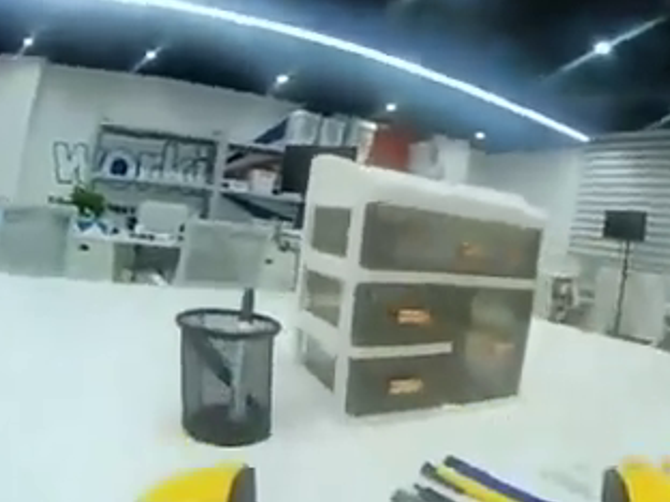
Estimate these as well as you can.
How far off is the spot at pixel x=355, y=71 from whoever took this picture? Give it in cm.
~479.7 cm.
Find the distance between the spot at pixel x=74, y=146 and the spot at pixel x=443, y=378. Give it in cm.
~538.3 cm.
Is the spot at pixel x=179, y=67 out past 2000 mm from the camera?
Yes.
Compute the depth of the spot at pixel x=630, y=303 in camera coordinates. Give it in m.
~4.247 m.
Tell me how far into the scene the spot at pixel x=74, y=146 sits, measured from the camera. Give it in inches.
~179.4 in.
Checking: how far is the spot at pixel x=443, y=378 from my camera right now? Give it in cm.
~42.9 cm.
